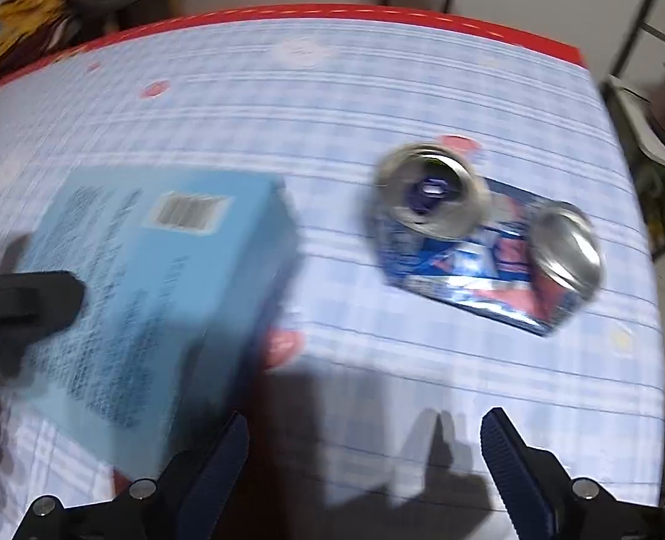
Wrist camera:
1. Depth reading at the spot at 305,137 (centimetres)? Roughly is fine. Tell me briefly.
24 centimetres from the camera.
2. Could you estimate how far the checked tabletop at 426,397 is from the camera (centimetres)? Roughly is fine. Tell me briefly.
Approximately 15 centimetres.
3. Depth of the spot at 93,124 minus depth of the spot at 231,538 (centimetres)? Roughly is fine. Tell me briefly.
It's 16 centimetres deeper.
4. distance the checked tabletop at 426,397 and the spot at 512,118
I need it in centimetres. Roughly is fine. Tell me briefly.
Close to 21 centimetres.
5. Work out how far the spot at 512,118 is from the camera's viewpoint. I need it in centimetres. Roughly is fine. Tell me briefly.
It's roughly 24 centimetres from the lens.
